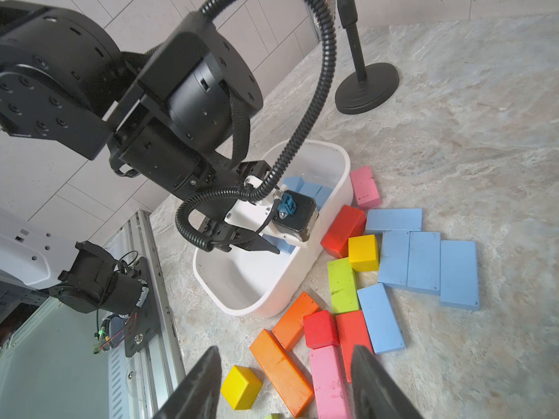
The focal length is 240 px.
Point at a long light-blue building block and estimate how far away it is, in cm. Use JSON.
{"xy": [425, 242], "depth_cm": 25.8}
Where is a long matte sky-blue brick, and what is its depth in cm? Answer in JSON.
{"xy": [459, 281], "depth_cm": 22.4}
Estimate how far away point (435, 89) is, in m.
0.377
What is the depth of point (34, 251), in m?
0.318
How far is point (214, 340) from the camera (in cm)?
34.4
